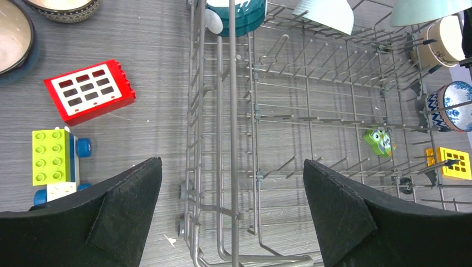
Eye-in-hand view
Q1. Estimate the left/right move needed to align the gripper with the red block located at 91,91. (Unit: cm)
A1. Left 20.2cm

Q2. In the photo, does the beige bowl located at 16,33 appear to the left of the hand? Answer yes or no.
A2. Yes

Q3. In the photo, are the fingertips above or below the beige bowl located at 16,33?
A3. Below

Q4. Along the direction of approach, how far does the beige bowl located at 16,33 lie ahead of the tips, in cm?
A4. 23.5cm

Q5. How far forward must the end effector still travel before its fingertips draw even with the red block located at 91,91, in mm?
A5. 181mm

